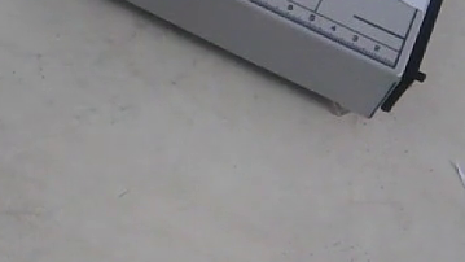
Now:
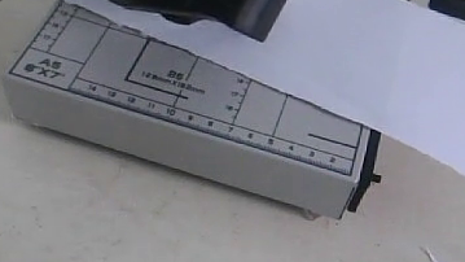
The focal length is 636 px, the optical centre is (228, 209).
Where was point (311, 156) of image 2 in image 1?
[354, 40]
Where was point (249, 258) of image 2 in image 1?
[267, 145]
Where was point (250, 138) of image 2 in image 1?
[290, 10]
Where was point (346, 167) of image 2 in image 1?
[391, 58]
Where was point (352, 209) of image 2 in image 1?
[386, 108]
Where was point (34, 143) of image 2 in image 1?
out of view
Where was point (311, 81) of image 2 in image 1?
out of view
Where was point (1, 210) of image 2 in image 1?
[2, 52]
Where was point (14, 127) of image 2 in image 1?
out of view
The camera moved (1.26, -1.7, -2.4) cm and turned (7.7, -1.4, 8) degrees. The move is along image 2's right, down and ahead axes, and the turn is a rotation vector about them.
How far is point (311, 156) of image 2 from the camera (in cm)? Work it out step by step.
Match in image 1: (354, 40)
Lens distortion: small
Corrected for the turn = (354, 40) rotated by (-7.7, 1.4, -8) degrees = (348, 112)
Shift in y = 112 - 156 = -44 px
Pixels from centre = 112 - 209 = -97 px
Depth = (focal length · move down - pixels from centre · move ahead) / shift = (636 · (-1.7) - (-97) · (-2.4)) / (-44) = (-1081.2 - 232.8) / (-44) = -1314 / (-44) = 29.9 cm
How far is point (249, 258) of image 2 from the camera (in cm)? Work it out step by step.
Match in image 1: (267, 145)
Lens distortion: small
Corrected for the turn = (267, 145) rotated by (-7.7, 1.4, -8) degrees = (279, 225)
Shift in y = 225 - 258 = -33 px
Pixels from centre = 225 - 209 = 16 px
Depth = (focal length · move down - pixels from centre · move ahead) / shift = (636 · (-1.7) - 16 · (-2.4)) / (-33) = (-1081.2 - (-38.4)) / (-33) = -1042.8 / (-33) = 31.6 cm
